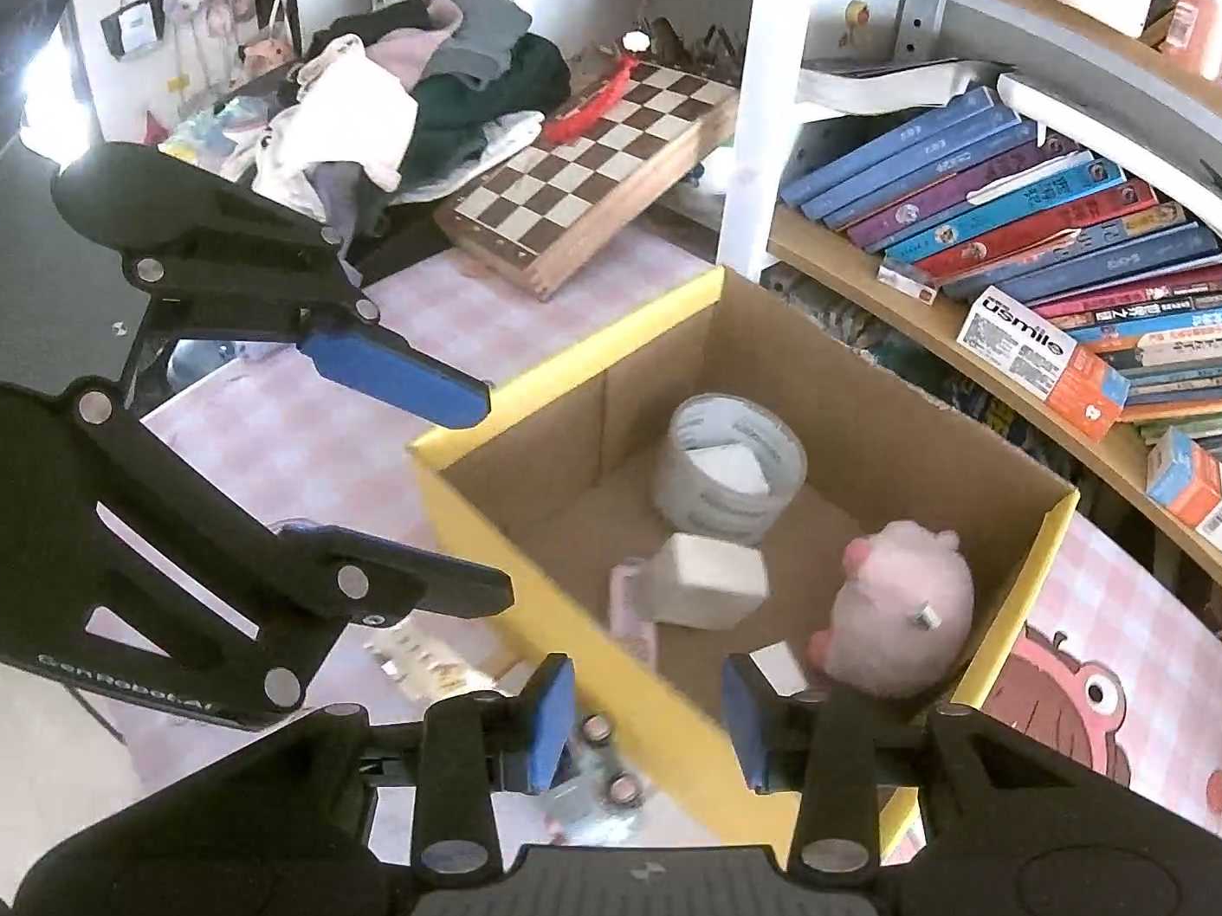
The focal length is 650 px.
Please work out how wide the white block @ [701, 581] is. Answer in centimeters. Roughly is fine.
About 6 cm.

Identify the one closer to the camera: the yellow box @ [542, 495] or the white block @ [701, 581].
The white block is closer.

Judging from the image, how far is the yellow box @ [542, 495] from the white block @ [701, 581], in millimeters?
106 mm

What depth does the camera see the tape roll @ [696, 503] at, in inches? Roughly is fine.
Somewhere near 14 in.

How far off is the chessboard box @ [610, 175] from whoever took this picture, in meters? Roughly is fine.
Close to 0.49 m.

